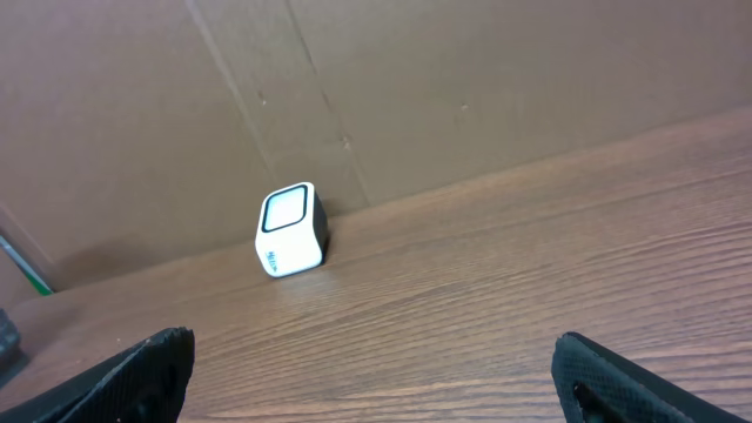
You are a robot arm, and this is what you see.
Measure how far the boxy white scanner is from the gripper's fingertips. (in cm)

44.6 cm

